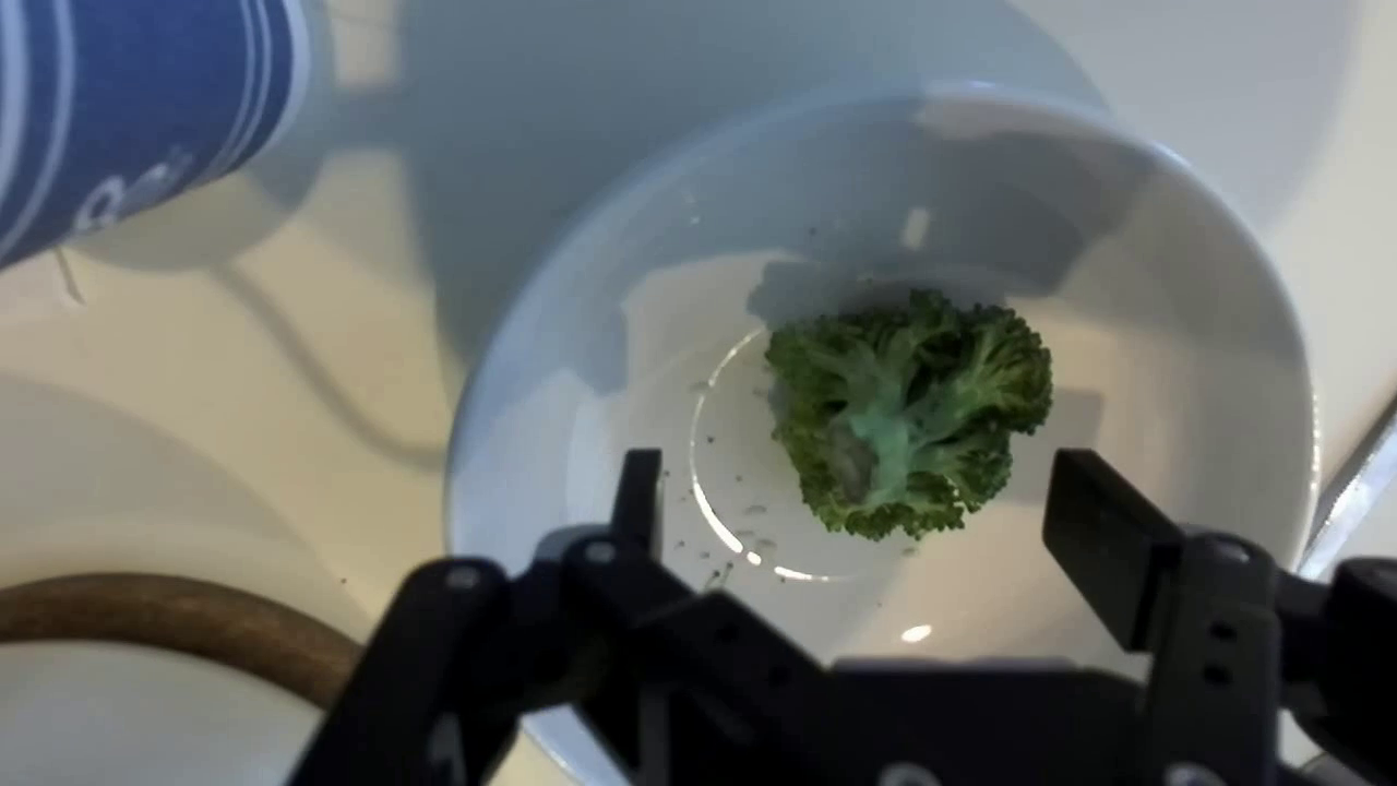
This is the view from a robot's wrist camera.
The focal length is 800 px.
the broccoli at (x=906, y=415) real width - 63 mm
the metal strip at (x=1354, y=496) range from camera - 230 mm
